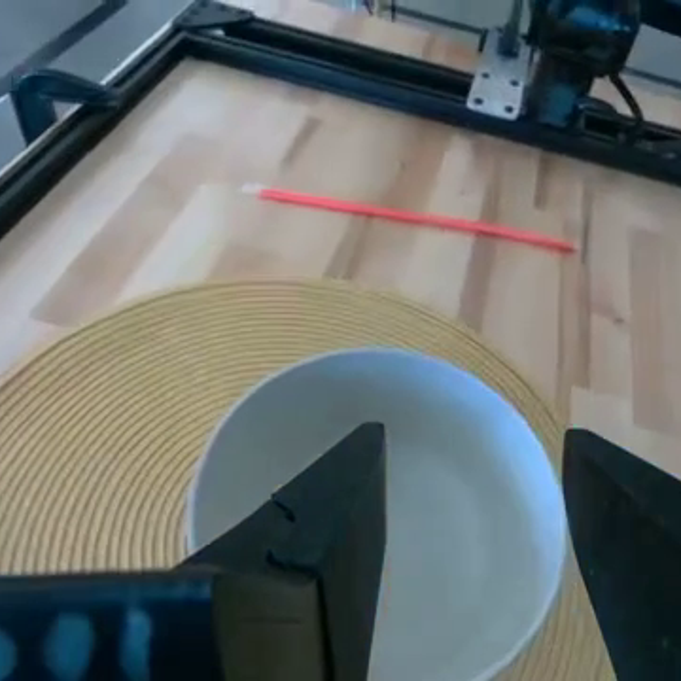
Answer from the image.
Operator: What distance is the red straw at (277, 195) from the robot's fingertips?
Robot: The gap is 0.423 m.
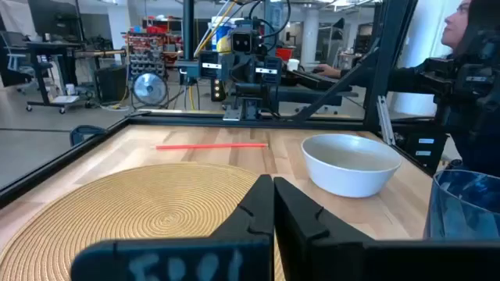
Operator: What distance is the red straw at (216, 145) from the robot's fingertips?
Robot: The gap is 0.354 m.
